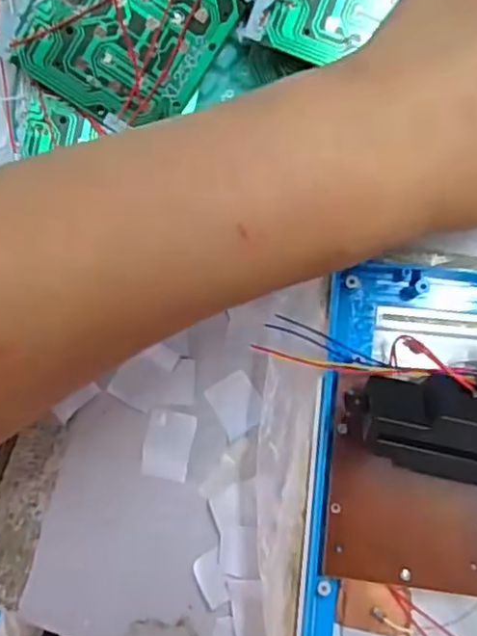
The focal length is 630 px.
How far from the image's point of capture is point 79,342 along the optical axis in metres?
0.164

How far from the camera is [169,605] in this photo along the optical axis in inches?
10.86

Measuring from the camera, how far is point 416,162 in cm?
16.6

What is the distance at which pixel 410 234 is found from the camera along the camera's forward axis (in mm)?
174

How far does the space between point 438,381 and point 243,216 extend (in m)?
0.097

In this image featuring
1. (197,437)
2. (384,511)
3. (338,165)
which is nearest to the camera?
(338,165)

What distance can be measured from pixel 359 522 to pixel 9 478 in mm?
154

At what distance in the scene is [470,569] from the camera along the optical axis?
223 mm

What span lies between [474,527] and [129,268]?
15.5cm

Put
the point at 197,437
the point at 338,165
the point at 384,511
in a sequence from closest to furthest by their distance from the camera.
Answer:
the point at 338,165
the point at 384,511
the point at 197,437

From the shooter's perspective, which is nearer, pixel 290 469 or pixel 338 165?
pixel 338 165

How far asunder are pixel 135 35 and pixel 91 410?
16.0 cm

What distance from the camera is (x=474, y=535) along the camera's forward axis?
22.4 centimetres

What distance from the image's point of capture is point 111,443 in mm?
279

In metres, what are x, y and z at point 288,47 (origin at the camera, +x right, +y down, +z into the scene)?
(0.019, -0.105, 0.242)

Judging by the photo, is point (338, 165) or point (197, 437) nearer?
point (338, 165)

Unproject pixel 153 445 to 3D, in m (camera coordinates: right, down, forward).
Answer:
(-0.037, 0.055, 0.276)

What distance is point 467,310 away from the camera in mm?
241

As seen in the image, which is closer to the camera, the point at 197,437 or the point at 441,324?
the point at 441,324

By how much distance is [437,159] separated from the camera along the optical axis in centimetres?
16.7

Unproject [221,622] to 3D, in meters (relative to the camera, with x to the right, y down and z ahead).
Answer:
(-0.007, 0.126, 0.270)

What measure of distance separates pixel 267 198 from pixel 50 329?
0.063 meters
